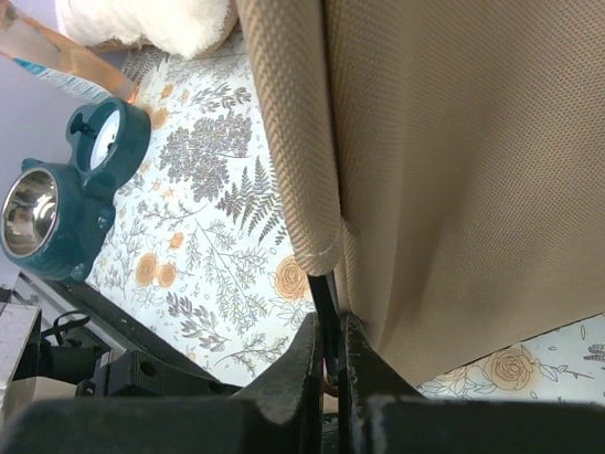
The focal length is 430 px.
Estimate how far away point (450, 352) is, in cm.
22.3
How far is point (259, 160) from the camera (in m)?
0.43
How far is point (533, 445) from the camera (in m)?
0.03
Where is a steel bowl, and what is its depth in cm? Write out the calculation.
Pixel: (29, 210)
Endpoints: (23, 256), (35, 167)
Size in the image = sqrt((35 - 23)^2 + (256 - 167)^2) = 90 px
Physical size: about 11.6 cm
Distance from the camera = focal length * physical size / size in the image = 430 * 11.6 / 90 = 55.4 cm
